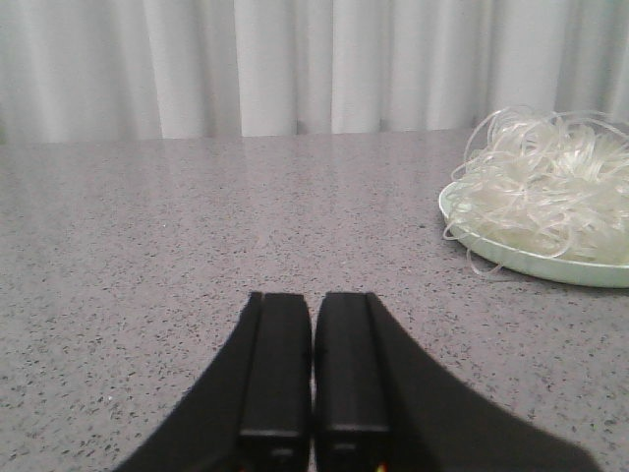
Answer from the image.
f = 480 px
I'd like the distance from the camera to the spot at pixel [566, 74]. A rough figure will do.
700 millimetres

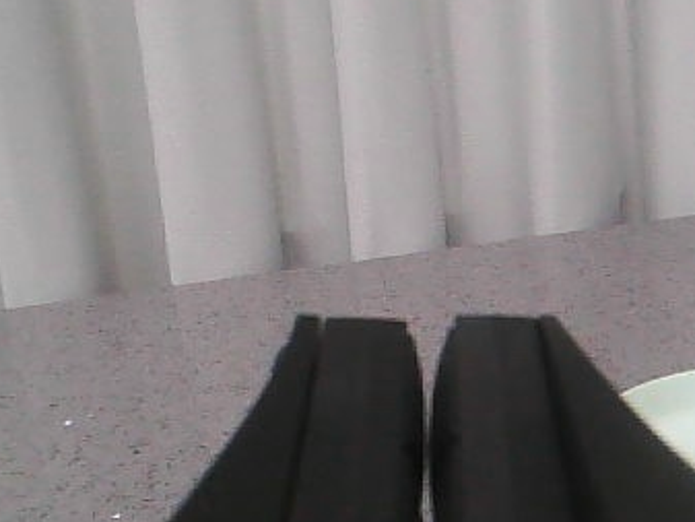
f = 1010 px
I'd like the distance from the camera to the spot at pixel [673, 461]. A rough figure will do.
82 millimetres

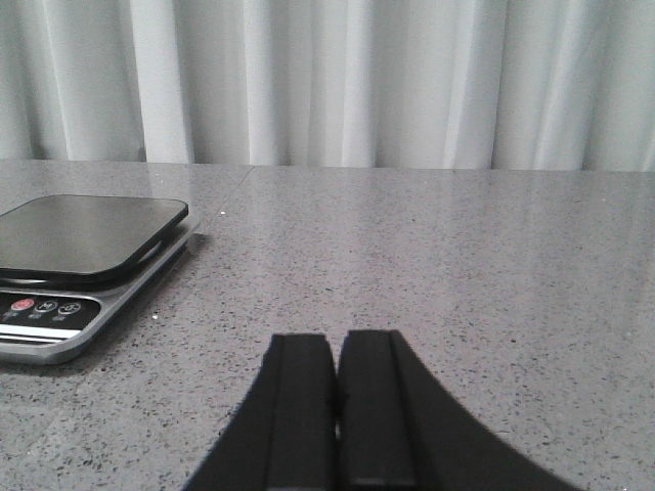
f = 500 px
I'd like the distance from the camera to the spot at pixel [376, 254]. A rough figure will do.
425 millimetres

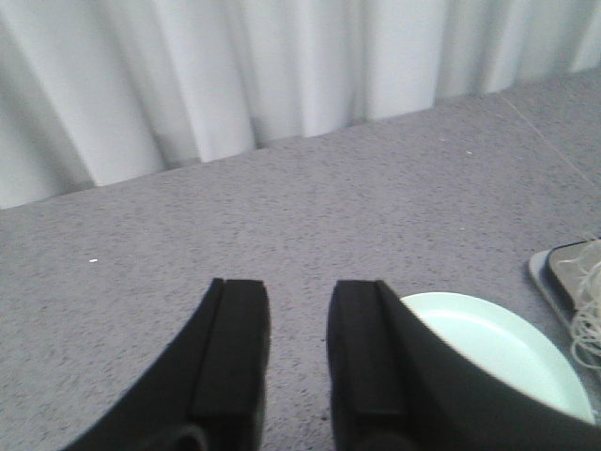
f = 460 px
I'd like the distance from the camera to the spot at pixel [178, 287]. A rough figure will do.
462 millimetres

